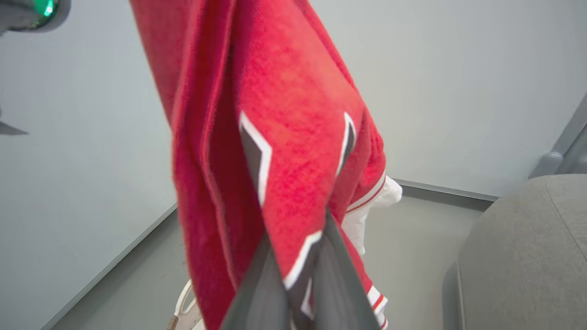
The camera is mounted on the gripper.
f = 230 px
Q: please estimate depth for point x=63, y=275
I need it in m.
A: 0.444m.
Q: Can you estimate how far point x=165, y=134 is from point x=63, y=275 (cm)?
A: 38.1cm.
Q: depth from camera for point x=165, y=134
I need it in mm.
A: 612mm.
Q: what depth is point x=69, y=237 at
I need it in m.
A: 0.445m.
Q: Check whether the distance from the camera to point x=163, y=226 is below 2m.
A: Yep.
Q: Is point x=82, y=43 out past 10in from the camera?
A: Yep.
